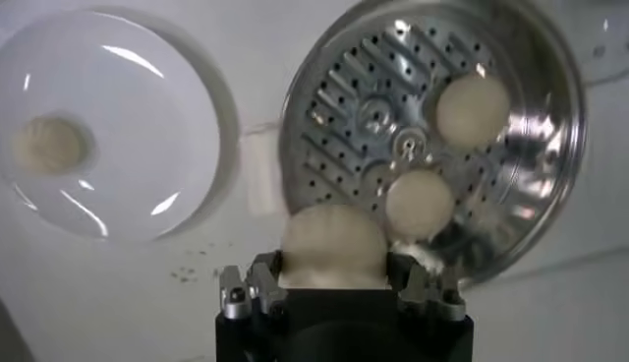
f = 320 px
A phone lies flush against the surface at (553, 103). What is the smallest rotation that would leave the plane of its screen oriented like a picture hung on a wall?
0 deg
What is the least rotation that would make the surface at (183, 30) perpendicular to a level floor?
90 deg
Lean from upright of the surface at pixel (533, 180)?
3 deg
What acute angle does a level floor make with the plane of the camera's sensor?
15 deg
